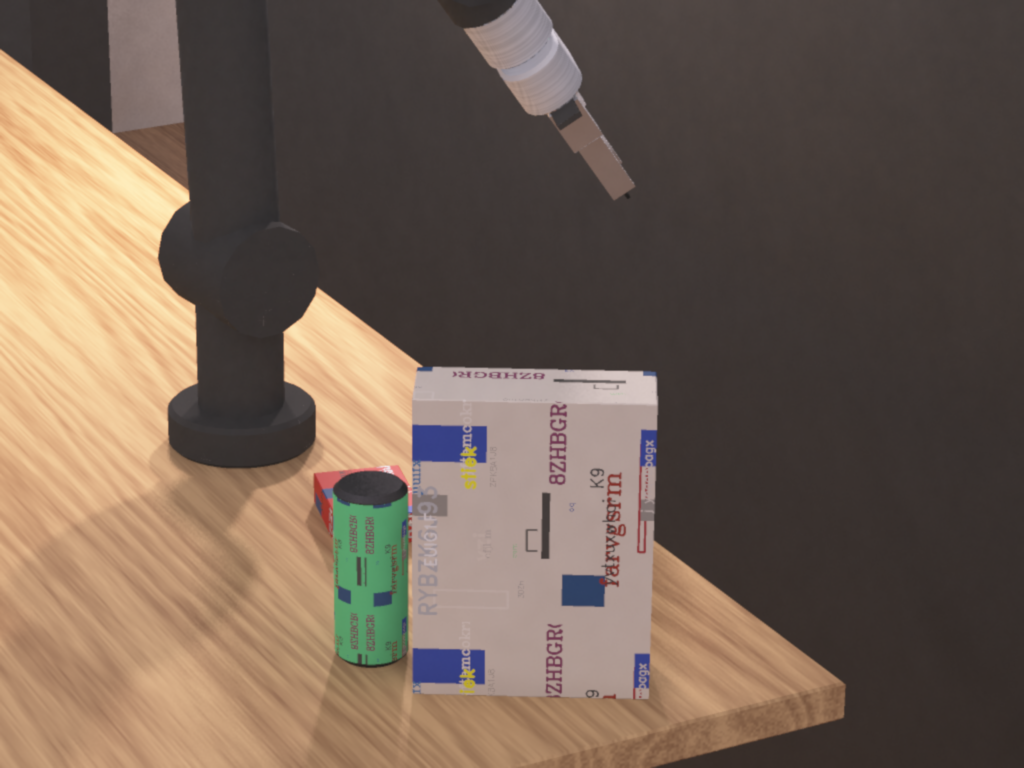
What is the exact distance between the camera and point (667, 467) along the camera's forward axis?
3.136 m

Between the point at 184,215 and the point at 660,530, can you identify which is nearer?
the point at 184,215

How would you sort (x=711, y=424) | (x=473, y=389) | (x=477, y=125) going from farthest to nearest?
(x=477, y=125), (x=711, y=424), (x=473, y=389)

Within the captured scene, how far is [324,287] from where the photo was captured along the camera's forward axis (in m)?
3.832

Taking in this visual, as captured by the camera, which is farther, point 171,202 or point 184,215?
point 171,202

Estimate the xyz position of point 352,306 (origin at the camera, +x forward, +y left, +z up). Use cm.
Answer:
(376.6, 19.1, 9.3)

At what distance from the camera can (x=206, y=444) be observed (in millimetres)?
2559

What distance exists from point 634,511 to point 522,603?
4.11 inches

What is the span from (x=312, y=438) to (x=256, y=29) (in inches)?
13.93

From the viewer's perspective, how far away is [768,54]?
2.835 metres

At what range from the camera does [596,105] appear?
3.139m

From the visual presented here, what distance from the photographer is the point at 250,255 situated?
8.208 ft

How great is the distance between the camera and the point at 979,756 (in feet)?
8.937

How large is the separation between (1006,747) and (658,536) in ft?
1.919

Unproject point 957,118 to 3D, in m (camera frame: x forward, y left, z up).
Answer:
(2.591, -0.367, 0.219)

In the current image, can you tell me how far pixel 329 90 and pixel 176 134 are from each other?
1.942 metres

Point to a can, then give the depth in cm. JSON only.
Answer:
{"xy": [371, 568], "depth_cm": 220.9}

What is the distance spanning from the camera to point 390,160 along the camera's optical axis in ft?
11.806
